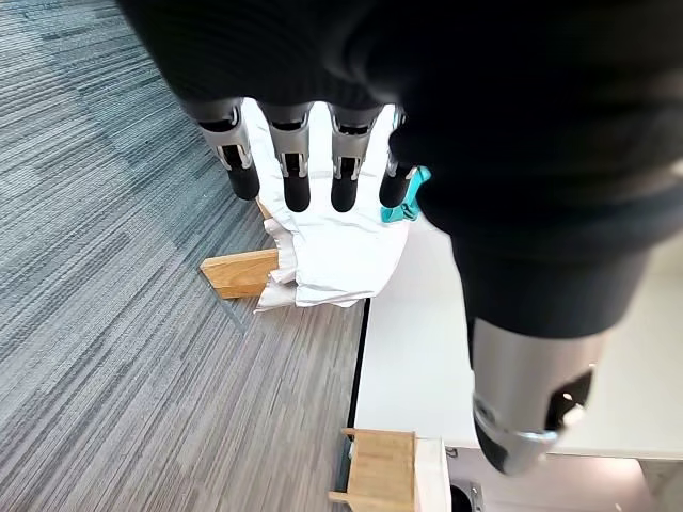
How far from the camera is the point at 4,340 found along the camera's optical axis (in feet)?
1.689

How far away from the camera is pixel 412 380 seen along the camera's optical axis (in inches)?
82.51

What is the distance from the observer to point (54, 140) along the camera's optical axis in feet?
1.977

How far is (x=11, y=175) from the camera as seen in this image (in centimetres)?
53.7

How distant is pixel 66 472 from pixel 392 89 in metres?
0.818

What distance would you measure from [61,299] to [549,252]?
0.768 m

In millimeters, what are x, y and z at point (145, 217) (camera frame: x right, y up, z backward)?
(-470, 135, -775)

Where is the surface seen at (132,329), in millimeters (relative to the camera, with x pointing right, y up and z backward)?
(-468, -117, -726)

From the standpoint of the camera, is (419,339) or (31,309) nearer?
(31,309)

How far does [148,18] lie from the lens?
0.222 feet

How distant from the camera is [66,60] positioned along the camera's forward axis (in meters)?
0.630

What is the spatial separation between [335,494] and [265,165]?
1.659m

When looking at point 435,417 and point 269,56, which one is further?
point 435,417

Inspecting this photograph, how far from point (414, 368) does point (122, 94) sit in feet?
6.372

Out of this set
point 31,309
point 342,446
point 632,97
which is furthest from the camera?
point 342,446

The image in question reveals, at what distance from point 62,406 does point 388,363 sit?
180.2cm

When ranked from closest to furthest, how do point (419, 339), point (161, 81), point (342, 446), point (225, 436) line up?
point (161, 81) → point (225, 436) → point (342, 446) → point (419, 339)

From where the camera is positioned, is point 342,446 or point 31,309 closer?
point 31,309

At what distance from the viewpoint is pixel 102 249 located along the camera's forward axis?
675 mm

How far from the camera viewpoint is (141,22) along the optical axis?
69 millimetres

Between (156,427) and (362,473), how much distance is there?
1281 mm

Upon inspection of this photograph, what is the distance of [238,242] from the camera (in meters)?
1.095

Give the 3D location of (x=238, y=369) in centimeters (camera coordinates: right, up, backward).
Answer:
(-34.9, -29.9, -105.8)
